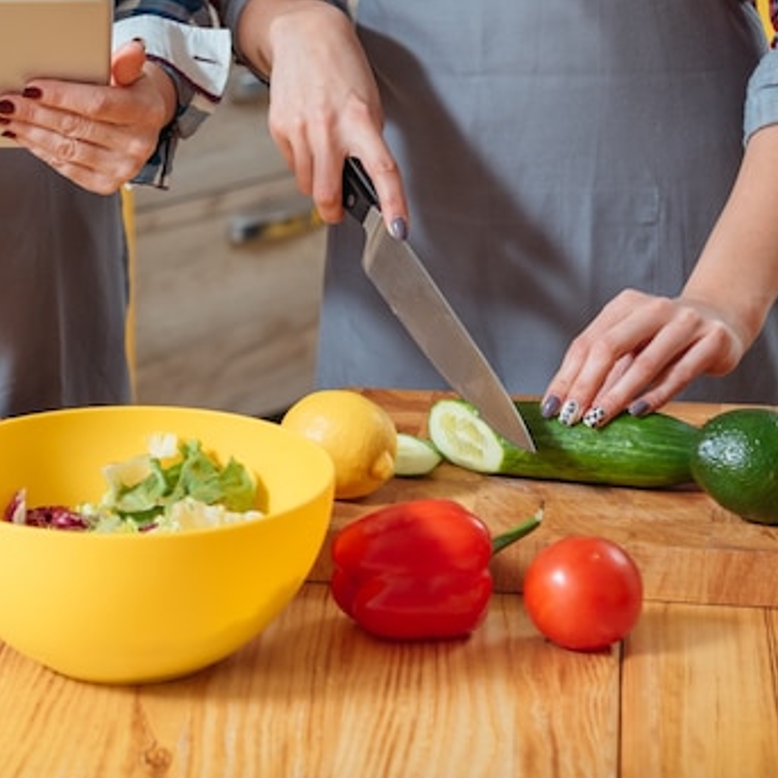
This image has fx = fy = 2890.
Work out how far the kitchen knife at <427, 311> is from the yellow bowl at <121, 574>.
0.5 m

So how far is point <348, 425> from point <373, 593>?
0.2 m

Point <348, 425> and the yellow bowl at <121, 574>: which one is nearer to the camera?
the yellow bowl at <121, 574>

Give me the direct distance from point <667, 237> to point <230, 613>.
0.8 m

